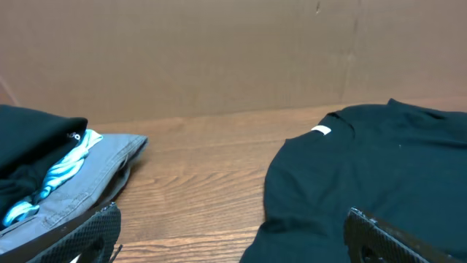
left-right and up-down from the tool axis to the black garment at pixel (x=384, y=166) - right 25.5 cm and down 15.6 cm
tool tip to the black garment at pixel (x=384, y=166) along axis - 26.2 cm
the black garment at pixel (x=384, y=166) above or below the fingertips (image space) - above
